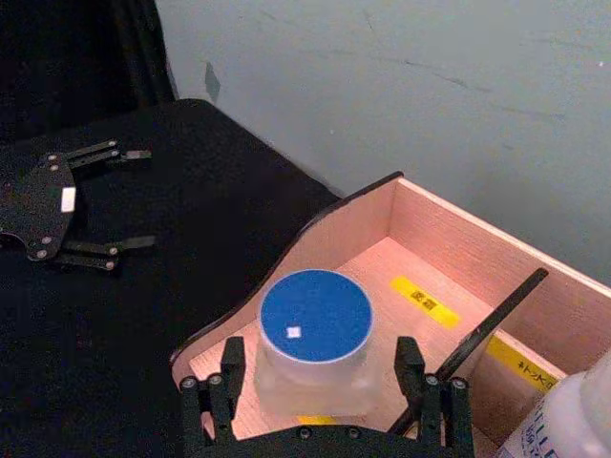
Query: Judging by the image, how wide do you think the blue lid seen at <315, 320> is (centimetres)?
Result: 4.9 cm
